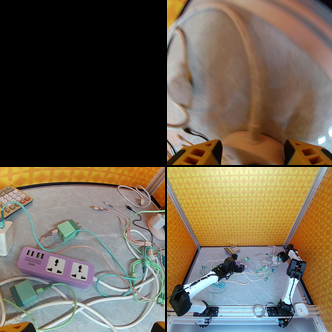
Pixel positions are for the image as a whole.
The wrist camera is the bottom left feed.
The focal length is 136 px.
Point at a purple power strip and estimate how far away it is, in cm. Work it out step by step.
Pixel: (57, 267)
Edges: (53, 280), (60, 255)
Size in pixels = √((60 − 53)² + (280 − 255)²) = 26 px
Real size ≈ 5.5 cm
Distance = focal length × real size / size in pixels = 136 × 5.5 / 26 = 28.8 cm
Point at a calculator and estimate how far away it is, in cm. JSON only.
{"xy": [0, 205], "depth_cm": 28.2}
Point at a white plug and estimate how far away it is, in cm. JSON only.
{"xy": [159, 222], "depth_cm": 42.4}
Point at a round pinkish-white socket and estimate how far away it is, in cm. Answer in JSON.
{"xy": [157, 233], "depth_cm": 44.8}
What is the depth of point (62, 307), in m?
0.265
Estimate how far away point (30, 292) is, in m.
0.233
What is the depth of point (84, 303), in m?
0.281
